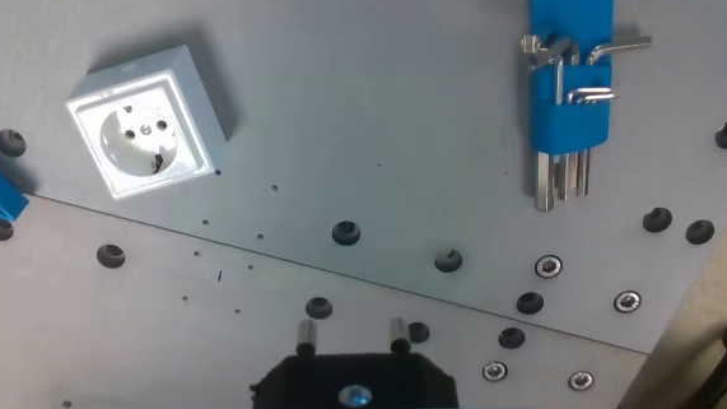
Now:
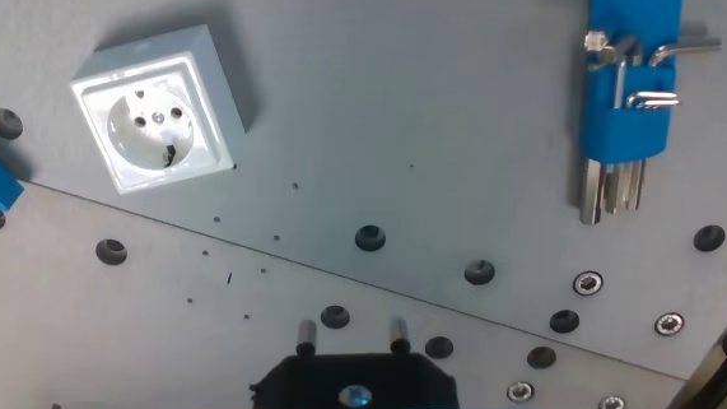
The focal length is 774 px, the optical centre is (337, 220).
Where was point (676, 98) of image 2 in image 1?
[612, 92]
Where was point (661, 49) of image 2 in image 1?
[597, 48]
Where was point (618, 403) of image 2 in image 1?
[586, 378]
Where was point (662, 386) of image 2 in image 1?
[627, 361]
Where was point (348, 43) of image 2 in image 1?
[314, 56]
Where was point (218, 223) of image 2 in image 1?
[207, 225]
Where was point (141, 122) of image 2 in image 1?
[131, 135]
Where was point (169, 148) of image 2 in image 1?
[157, 157]
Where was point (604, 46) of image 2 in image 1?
[538, 48]
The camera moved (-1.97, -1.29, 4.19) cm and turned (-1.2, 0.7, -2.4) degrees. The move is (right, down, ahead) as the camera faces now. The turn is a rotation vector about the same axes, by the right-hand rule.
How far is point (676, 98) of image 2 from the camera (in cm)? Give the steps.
In image 1: (612, 92)
Lens distortion: small
Corrected for the turn = (612, 92) rotated by (1.2, -0.7, 2.4) degrees = (608, 87)
Disparity in x = 608 - 676 = -68 px
Pixels from centre = 608 - 337 = 271 px
Depth = (focal length · move right - pixels from centre · move ahead) / disparity = (774 · (-1.97) - 271 · 4.19) / (-68) = (-1524.78 - 1135.49) / (-68) = -2660.27 / (-68) = 39.1 cm
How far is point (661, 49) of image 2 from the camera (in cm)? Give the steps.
In image 1: (597, 48)
Lens distortion: small
Corrected for the turn = (597, 48) rotated by (1.2, -0.7, 2.4) degrees = (595, 43)
Disparity in x = 595 - 661 = -66 px
Pixels from centre = 595 - 337 = 258 px
Depth = (focal length · move right - pixels from centre · move ahead) / disparity = (774 · (-1.97) - 258 · 4.19) / (-66) = (-1524.78 - 1081.02) / (-66) = -2605.8 / (-66) = 39.5 cm
